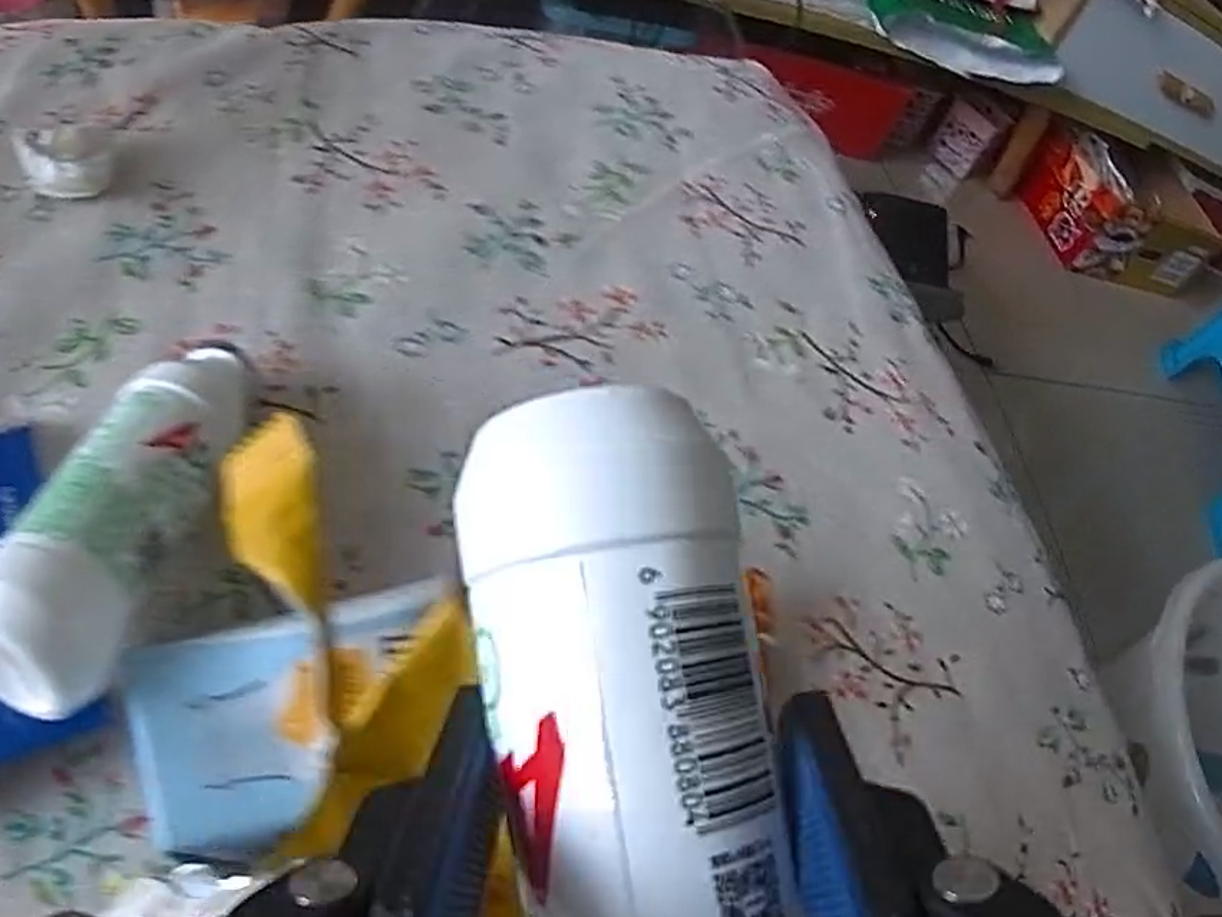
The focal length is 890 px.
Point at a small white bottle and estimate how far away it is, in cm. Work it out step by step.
Location: (595, 504)
Edge pixels: (520, 836), (777, 793)
Apparent size = sqrt((777 - 520)**2 + (836 - 793)**2) = 261 px
Actual size ~ 3.1 cm
Depth = focal length * actual size / apparent size = 890 * 3.1 / 261 = 10.6 cm
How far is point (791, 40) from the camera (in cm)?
91.9
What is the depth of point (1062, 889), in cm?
23.9
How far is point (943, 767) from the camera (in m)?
0.25
